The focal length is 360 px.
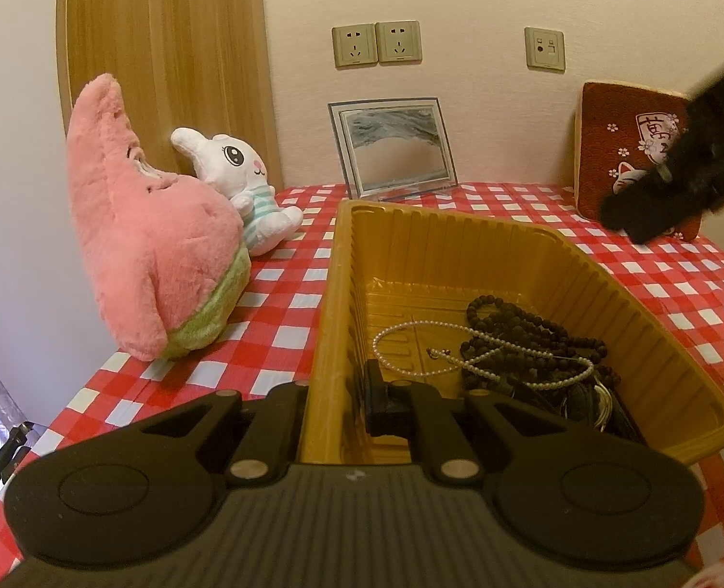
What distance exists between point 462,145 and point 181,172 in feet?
1.685

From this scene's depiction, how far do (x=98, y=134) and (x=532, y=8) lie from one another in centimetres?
73.1

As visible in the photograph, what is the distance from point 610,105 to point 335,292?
50.1cm

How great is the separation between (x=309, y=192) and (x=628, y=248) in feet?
1.809

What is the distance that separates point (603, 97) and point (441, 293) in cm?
39.7

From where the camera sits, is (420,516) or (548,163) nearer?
(420,516)

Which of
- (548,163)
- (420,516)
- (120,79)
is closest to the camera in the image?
(420,516)

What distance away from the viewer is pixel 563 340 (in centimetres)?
22.2

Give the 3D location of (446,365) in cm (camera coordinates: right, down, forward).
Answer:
(5.6, 4.7, 22.8)

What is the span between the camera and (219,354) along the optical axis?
272 mm

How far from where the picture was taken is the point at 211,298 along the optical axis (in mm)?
247

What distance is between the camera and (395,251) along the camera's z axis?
0.994 feet

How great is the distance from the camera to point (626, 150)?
1.275ft

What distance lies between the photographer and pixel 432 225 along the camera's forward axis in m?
0.296

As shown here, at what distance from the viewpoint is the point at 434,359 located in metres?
0.233

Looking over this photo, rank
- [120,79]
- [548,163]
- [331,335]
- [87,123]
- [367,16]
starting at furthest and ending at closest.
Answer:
1. [548,163]
2. [367,16]
3. [120,79]
4. [87,123]
5. [331,335]

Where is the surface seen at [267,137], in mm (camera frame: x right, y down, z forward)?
(-181, -299, 624)

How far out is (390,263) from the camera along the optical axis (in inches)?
12.08

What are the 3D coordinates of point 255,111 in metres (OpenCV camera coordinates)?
(-0.190, -0.323, 0.561)

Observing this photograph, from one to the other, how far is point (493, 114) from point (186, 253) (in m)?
0.620

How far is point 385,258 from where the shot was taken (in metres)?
0.305

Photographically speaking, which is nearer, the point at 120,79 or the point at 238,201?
the point at 120,79

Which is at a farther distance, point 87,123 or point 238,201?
point 238,201
